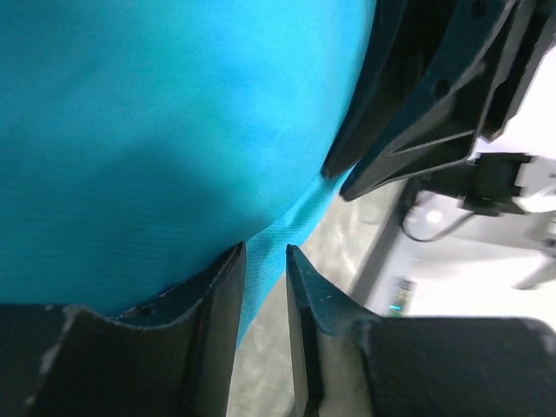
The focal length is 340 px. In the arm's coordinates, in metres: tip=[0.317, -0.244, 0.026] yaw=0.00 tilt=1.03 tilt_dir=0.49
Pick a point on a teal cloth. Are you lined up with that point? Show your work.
Teal cloth: at (168, 126)
Where the gripper would land if it went straight down: (245, 243)
Gap right in the image ≈ -0.033 m
Gap up in the image ≈ 0.059 m
Image right, in the arm's axes = (cos(yaw), sin(yaw)) = (cos(0.00), sin(0.00)) = (1.000, 0.000)
Image up, in the arm's axes = (-sin(yaw), cos(yaw)) = (0.000, 1.000)
Move = gap right × image right + gap up × image up = -0.033 × (1.000, 0.000) + 0.059 × (0.000, 1.000) = (-0.033, 0.059) m
Goal = tip + move = (0.317, -0.244) + (-0.033, 0.059) = (0.284, -0.185) m
Length of the move = √((-0.033)² + 0.059²) = 0.068 m
Lined up (within 0.02 m)? 0.068 ≥ 0.02, so no
